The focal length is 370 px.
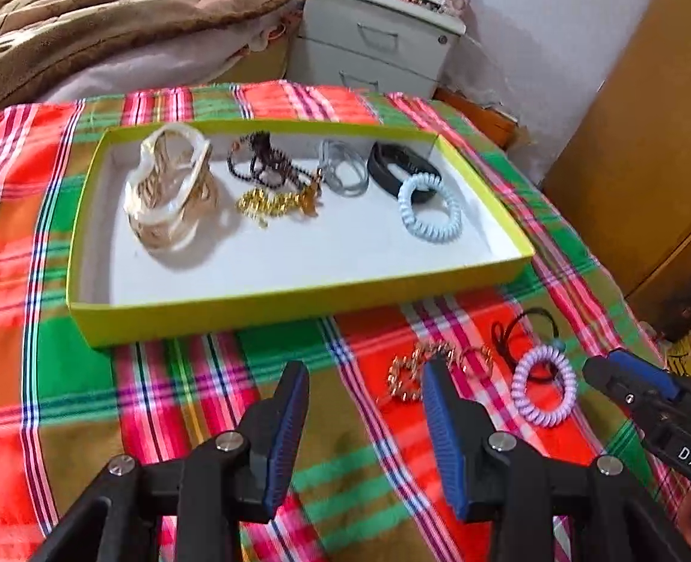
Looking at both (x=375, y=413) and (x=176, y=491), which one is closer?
(x=176, y=491)

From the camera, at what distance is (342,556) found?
124 mm

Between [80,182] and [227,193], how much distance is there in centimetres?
11.3

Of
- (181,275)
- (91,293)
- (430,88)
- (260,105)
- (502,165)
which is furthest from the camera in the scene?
(430,88)

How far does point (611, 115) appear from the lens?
91.3 centimetres

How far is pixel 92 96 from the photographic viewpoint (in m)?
0.362

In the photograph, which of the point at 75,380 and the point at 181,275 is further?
the point at 181,275

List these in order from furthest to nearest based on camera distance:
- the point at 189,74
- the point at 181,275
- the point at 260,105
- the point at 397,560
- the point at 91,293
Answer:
the point at 189,74 > the point at 260,105 > the point at 181,275 > the point at 91,293 > the point at 397,560

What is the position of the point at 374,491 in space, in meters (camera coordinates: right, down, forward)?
(0.012, 0.094, 0.146)

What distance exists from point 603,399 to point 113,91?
0.649 metres

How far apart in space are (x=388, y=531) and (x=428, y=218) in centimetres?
21.6

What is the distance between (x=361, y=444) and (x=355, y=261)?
0.110m

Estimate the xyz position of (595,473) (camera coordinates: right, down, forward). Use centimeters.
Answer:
(5.6, 4.4, 6.1)

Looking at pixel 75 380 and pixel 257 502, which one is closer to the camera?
pixel 257 502

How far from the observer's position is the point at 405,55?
30.55 inches

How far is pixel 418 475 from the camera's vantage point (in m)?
0.155

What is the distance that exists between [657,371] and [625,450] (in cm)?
6.3

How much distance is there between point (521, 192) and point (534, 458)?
342 mm

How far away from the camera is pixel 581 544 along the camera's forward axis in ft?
0.173

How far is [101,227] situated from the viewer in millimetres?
184

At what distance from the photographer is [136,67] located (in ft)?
1.347

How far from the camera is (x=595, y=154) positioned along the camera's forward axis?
987 mm

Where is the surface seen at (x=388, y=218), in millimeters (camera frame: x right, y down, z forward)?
(30, -45, 262)
